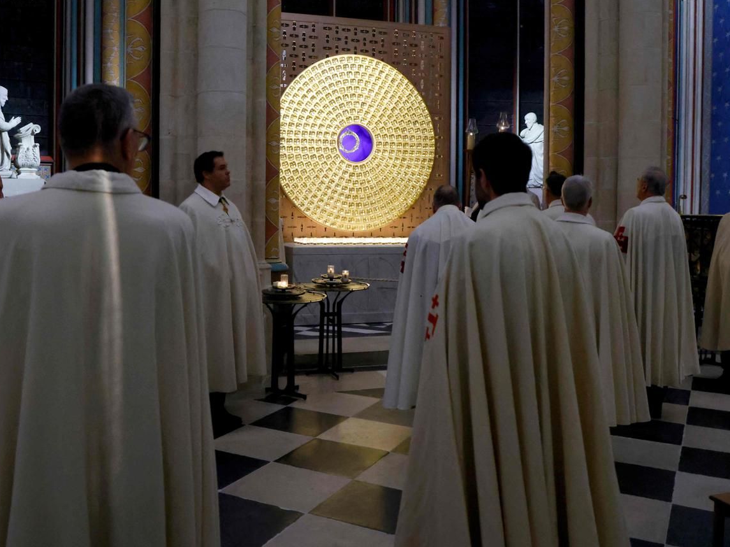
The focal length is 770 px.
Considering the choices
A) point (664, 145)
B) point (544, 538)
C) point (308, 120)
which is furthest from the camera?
point (308, 120)

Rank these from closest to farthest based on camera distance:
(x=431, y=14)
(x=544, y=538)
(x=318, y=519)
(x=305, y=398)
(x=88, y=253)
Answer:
(x=88, y=253)
(x=544, y=538)
(x=318, y=519)
(x=305, y=398)
(x=431, y=14)

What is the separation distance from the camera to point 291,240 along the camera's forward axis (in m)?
9.51

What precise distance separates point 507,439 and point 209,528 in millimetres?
850

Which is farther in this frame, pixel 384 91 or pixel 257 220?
pixel 384 91

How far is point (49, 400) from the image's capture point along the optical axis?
173cm

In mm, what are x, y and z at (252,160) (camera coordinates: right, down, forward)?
(-919, -924, 6310)

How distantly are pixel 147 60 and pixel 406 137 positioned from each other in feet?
14.7

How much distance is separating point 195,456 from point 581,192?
293 cm

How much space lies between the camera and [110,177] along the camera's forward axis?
1795 mm

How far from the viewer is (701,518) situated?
3471 mm

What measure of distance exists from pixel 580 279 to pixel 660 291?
10.2ft

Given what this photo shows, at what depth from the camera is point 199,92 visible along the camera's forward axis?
594 centimetres

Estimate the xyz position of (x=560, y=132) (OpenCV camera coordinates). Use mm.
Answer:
(1878, -1353, 7385)

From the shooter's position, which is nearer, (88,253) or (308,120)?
(88,253)

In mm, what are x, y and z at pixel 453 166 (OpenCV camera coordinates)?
(1575, -1904, 13686)

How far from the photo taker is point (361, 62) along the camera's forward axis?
9.72 m

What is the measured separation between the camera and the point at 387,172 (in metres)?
9.97

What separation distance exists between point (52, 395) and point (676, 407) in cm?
482

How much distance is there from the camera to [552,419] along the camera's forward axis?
7.55 ft

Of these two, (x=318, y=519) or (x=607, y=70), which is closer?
(x=318, y=519)

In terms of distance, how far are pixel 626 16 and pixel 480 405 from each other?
5.76m

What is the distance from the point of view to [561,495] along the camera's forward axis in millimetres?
2298
